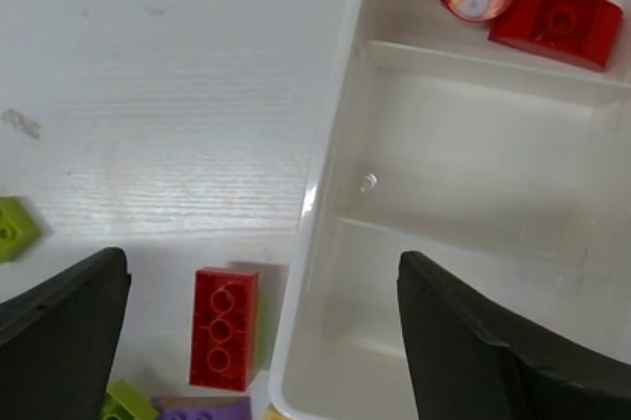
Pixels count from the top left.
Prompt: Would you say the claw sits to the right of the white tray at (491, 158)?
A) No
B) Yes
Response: A)

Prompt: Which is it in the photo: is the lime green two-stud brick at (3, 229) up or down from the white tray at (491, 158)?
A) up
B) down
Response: B)

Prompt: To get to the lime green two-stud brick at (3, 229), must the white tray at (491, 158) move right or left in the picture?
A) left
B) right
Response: A)

